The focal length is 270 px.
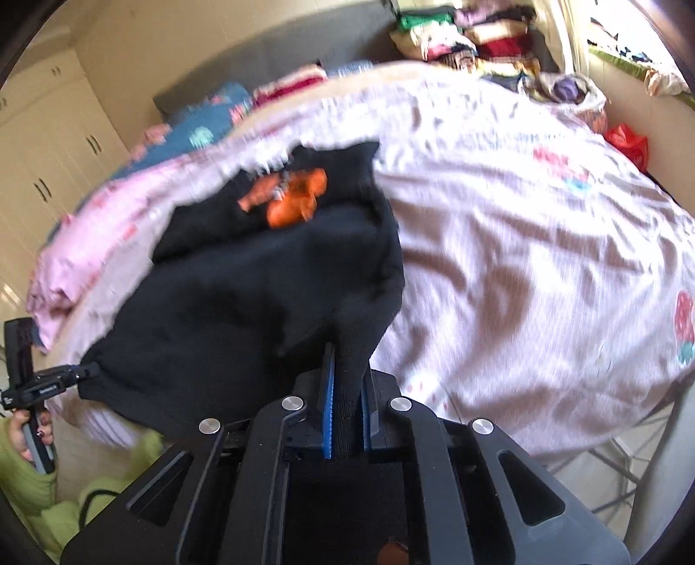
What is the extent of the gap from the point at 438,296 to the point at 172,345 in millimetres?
266

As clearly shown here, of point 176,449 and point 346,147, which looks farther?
point 346,147

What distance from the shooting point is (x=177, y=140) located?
86.1 centimetres

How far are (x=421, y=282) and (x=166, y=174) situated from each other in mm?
1110

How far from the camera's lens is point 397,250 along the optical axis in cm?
20.4

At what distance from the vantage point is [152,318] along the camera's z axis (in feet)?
0.887

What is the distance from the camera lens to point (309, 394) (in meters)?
0.083

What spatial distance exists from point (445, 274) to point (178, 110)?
100.17 inches

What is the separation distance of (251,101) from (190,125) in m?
0.682

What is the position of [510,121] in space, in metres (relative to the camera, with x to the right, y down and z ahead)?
(0.292, -0.288, 0.338)

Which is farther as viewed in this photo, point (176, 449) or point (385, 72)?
point (385, 72)

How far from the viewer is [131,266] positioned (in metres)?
0.435

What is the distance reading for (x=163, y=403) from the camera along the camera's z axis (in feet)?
0.630

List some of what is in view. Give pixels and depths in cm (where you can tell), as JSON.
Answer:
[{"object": "garment", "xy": [243, 304], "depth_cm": 22.9}, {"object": "pink blanket", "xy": [87, 243]}, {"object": "blue pillow", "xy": [208, 117], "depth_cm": 96.4}]

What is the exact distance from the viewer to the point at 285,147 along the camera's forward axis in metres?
0.522

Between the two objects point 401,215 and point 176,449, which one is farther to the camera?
point 401,215

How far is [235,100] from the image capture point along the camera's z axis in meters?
1.179

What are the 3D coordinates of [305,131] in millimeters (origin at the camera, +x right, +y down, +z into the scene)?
(-98, -371, 566)
